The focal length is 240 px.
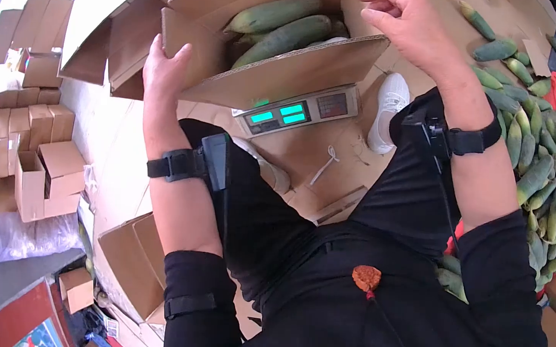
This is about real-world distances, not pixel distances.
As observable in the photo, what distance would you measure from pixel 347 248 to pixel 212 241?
0.629 ft

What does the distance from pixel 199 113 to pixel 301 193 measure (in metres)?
0.419

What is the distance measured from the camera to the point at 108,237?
1.916 feet

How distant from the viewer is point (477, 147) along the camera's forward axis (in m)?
0.153

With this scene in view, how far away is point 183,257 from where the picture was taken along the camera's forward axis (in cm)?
25.8

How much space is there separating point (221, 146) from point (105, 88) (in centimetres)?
114.6

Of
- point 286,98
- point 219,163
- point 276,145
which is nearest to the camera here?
point 219,163

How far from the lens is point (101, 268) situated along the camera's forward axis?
1178 millimetres

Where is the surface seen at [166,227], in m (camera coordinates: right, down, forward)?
(-0.139, 0.065, 0.264)

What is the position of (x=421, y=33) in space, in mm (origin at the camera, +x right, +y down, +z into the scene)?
(121, -128, 153)

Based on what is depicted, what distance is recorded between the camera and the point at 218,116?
74.1cm

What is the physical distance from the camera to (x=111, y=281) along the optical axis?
1.178 meters

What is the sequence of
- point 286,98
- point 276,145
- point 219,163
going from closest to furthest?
1. point 219,163
2. point 286,98
3. point 276,145

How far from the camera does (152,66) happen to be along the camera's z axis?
0.255m

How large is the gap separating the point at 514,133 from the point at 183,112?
1093 millimetres

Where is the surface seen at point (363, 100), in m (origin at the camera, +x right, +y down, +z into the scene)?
(0.244, -0.218, 0.635)

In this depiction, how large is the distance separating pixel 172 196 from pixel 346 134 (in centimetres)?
52.9

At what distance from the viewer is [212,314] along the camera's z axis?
0.662ft

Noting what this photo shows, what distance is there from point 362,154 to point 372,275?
0.474m

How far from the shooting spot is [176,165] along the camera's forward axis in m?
0.258

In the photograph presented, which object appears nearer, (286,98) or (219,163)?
(219,163)
